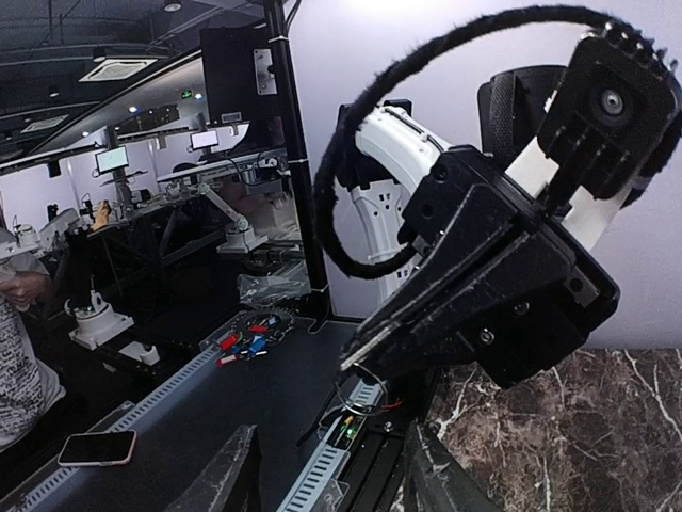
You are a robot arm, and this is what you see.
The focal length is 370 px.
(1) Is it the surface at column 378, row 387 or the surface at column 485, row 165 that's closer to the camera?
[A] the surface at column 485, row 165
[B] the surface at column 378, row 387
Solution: A
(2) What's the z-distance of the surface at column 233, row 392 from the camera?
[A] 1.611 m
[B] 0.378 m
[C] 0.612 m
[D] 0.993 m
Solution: C
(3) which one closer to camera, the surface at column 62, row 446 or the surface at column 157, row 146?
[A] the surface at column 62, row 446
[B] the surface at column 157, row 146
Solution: A
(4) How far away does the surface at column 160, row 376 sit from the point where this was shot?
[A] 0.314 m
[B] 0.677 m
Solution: B
